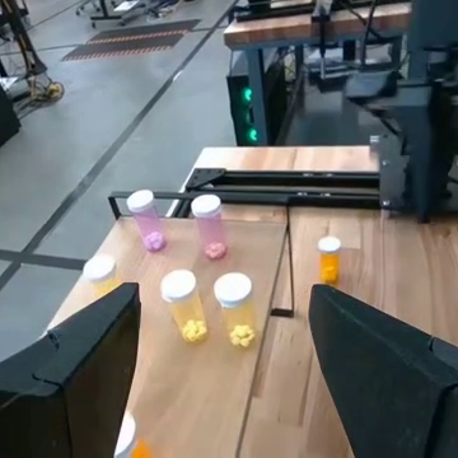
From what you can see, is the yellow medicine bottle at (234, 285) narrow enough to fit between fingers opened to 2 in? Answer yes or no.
Yes

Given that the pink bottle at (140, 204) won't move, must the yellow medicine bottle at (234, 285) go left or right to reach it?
Left

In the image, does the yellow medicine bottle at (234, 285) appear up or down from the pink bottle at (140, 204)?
Down

